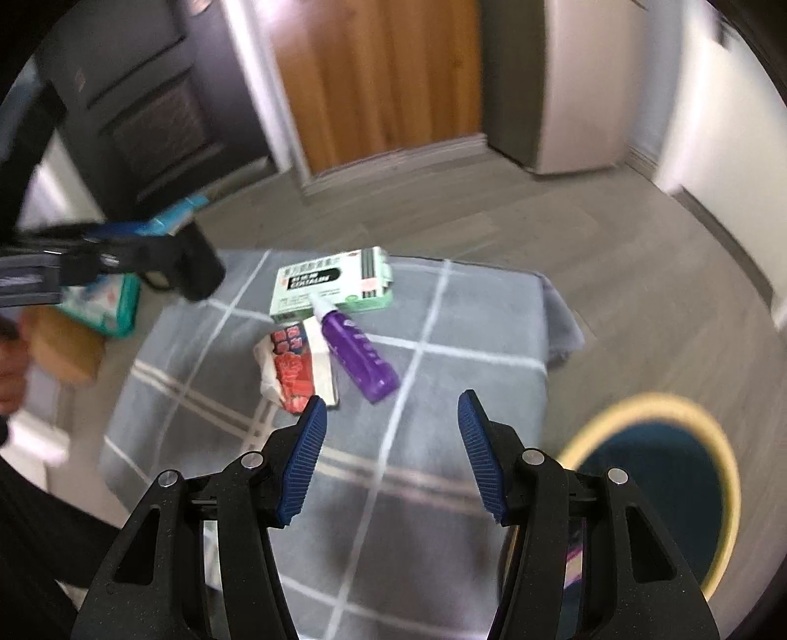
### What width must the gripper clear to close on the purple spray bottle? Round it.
About 3 cm

